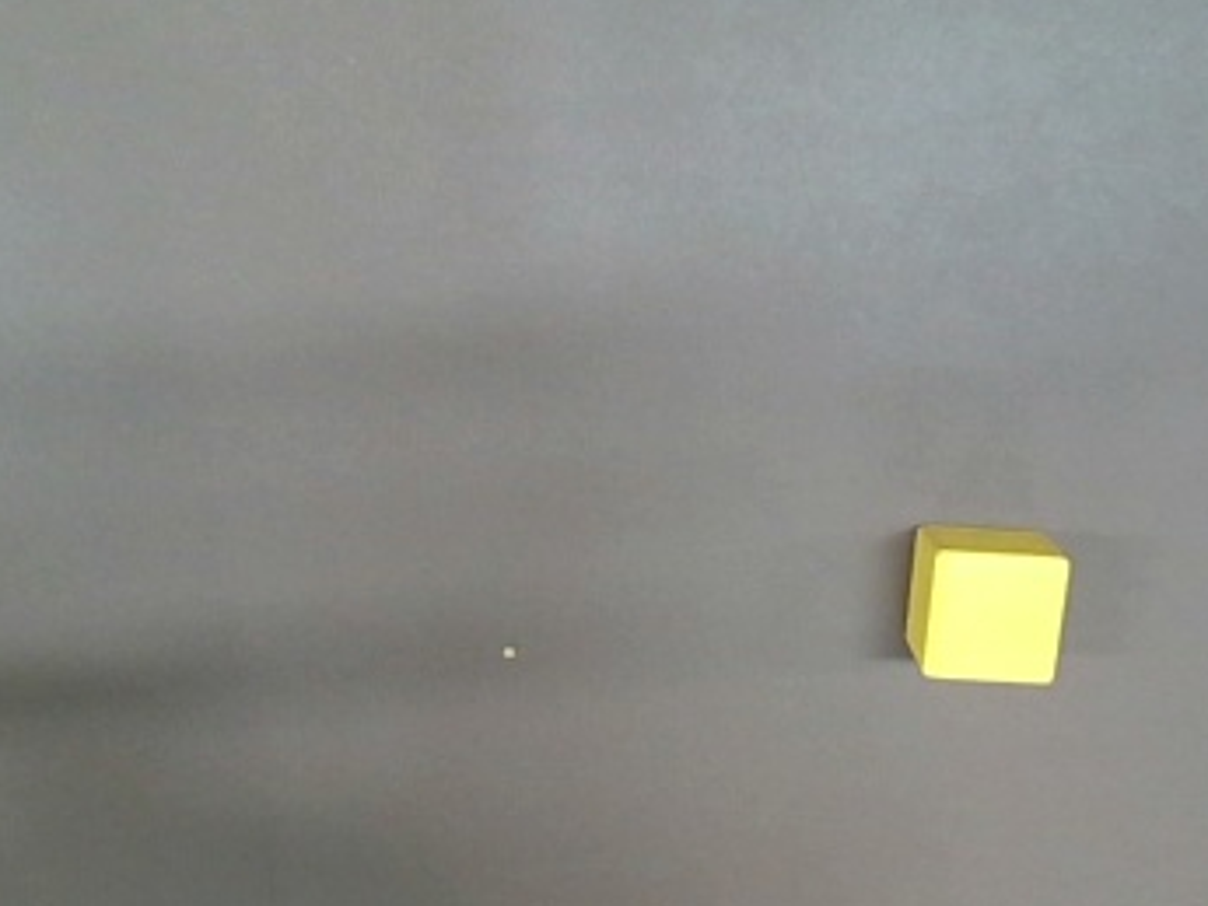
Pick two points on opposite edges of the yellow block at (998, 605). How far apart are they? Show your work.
Real size ≈ 5.6 cm
Edge pixels: (912, 600), (1066, 609)
Size in the image = sqrt((1066 - 912)^2 + (609 - 600)^2) = 154 px
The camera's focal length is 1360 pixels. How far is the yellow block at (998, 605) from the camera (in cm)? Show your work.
Distance from the camera = focal length * real size / size in the image = 1360 * 5.6 / 154 = 49.5 cm
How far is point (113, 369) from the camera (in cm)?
52.3
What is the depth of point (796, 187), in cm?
50.0
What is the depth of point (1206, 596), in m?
0.546
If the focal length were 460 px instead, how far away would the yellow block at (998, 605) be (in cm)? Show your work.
Distance from the camera = focal length * real size / size in the image = 460 * 5.6 / 154 = 16.7 cm
